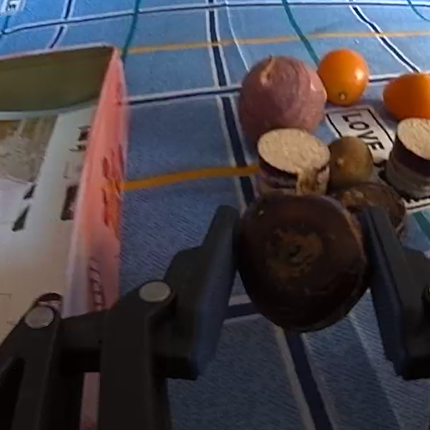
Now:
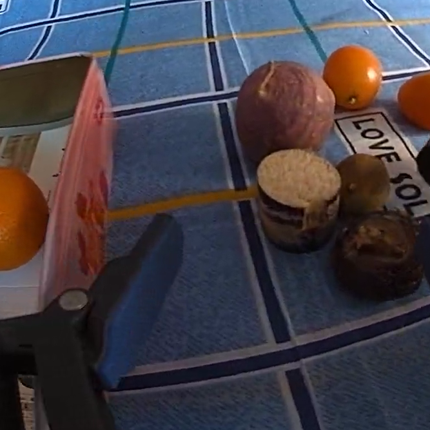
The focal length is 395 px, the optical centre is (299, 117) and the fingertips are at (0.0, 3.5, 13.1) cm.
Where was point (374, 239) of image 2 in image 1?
[359, 201]
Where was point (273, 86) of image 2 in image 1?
[273, 75]
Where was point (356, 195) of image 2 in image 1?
[343, 170]
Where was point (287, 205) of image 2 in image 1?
[284, 170]
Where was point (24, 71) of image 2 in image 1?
[47, 59]
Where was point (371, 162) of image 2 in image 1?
[357, 144]
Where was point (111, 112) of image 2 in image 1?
[126, 99]
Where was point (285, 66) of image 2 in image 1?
[284, 59]
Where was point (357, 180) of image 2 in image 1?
[344, 156]
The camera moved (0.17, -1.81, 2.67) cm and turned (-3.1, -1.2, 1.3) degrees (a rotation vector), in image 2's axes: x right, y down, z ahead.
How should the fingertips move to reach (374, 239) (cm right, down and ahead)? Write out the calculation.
Same point in image 1: (359, 201)
Lens distortion: small
Without the rotation = (359, 201) rotated by (3.1, 1.2, -1.3) degrees = (368, 178)
Disparity in y = 178 - 239 = -61 px
Pixels from centre = 178 - 117 = 61 px
Depth = (focal length * move down - pixels from centre * move ahead) / disparity = (395 * (-1.81) - 61 * 2.67) / (-61) = (-714.95 - 162.87) / (-61) = -877.82 / (-61) = 14.4 cm
Right of the camera ≈ 2.9 cm
Down from the camera ≈ 4.6 cm
From the fingertips = (right, down, depth) - fingertips = (2.9, 4.6, 14.4) - (0.0, 3.5, 13.1) = (2.9, 1.1, 1.3) cm
Would closing now pinch that exact spot? maybe
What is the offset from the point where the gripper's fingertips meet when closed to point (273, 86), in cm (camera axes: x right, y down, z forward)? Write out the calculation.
Same point in image 1: (273, 75)
Lens distortion: small
Without the rotation = (273, 75) rotated by (3.1, 1.2, -1.3) degrees = (280, 54)
Disparity in y = 54 - 86 = -32 px
Pixels from centre = 54 - 117 = -63 px
Depth = (focal length * move down - pixels from centre * move ahead) / disparity = (395 * (-1.81) - (-63) * 2.67) / (-32) = (-714.95 - (-168.21)) / (-32) = -546.74 / (-32) = 17.1 cm
Right of the camera = (x - centre x) * depth / focal length = (273 - 299) * 17.1 / 395 = -1.1 cm
Down from the camera = (y - centre y) * depth / focal length = (86 - 117) * 17.1 / 395 = -1.3 cm
From the fingertips = (right, down, depth) - fingertips = (-1.1, -1.3, 17.1) - (0.0, 3.5, 13.1) = (-1.1, -4.8, 4.0) cm
Would closing now pinch that exact spot? no
